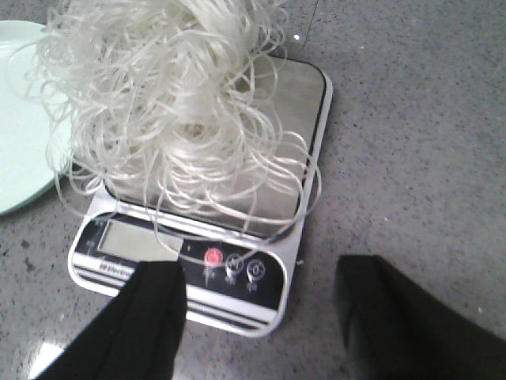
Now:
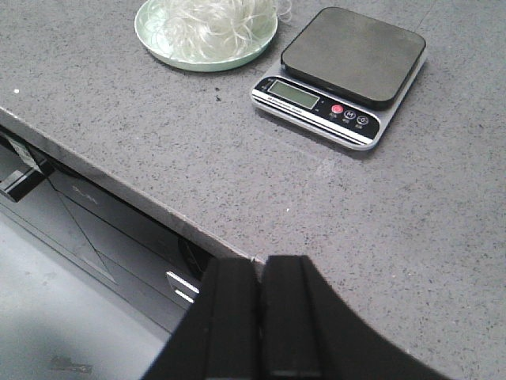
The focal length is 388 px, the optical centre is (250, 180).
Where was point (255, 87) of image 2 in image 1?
[77, 246]
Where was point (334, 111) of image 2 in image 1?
[209, 263]
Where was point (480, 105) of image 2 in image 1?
[421, 156]
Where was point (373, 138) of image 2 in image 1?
[278, 306]
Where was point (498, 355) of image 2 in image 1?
out of view
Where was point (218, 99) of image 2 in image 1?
[30, 266]
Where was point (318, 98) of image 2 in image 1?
[180, 242]
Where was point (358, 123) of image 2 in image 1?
[250, 278]
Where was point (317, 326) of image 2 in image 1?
on the gripper
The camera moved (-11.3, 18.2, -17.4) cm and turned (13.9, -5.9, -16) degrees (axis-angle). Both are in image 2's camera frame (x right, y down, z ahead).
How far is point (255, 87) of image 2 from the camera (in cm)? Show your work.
In image 1: (77, 246)
Lens distortion: small
Without the rotation = (77, 246) rotated by (-13.9, 5.9, 16) degrees = (90, 295)
Disparity in y = 295 - 87 = 208 px
Pixels from centre = 295 - 180 = 115 px
Depth = (focal length * move down - pixels from centre * move ahead) / disparity = (388 * 18.2 - 115 * (-17.4)) / 208 = (7061.6 - (-2001)) / 208 = 9062.6 / 208 = 43.6 cm
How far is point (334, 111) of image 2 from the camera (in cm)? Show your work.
In image 1: (209, 263)
Lens distortion: small
Without the rotation = (209, 263) rotated by (-13.9, 5.9, 16) degrees = (210, 356)
Disparity in y = 356 - 111 = 245 px
Pixels from centre = 356 - 180 = 176 px
Depth = (focal length * move down - pixels from centre * move ahead) / disparity = (388 * 18.2 - 176 * (-17.4)) / 245 = (7061.6 - (-3062.4)) / 245 = 10124 / 245 = 41.3 cm
